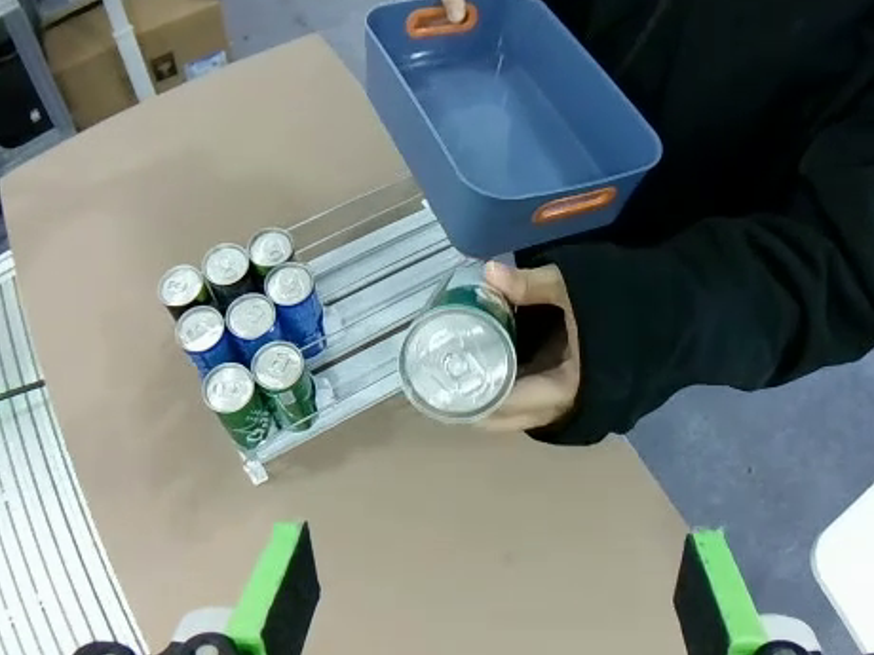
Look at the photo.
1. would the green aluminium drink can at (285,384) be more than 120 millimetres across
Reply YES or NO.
NO
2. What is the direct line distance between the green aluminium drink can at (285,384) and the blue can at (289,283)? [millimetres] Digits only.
112
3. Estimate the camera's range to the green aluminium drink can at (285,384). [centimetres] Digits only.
63.9
